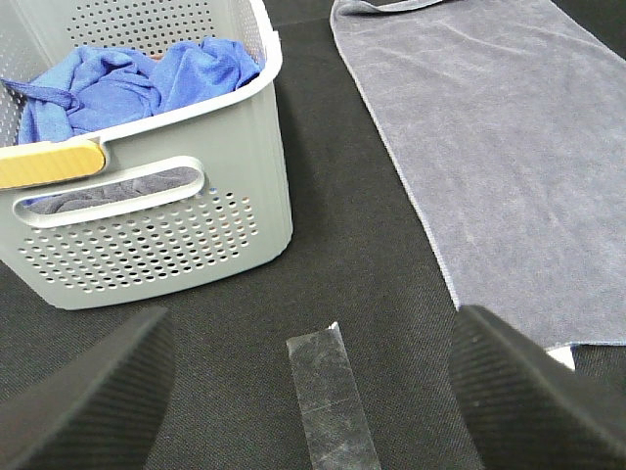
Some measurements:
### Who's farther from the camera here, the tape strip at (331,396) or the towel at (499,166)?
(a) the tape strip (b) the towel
(b) the towel

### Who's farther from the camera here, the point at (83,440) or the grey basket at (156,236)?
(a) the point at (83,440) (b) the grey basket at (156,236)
(b) the grey basket at (156,236)

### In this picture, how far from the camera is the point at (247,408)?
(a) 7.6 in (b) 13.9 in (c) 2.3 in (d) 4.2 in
(b) 13.9 in

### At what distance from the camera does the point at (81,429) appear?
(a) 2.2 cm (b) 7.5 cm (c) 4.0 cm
(b) 7.5 cm

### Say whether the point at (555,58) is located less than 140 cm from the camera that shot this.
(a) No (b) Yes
(b) Yes

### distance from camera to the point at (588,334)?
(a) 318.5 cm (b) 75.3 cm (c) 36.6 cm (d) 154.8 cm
(c) 36.6 cm

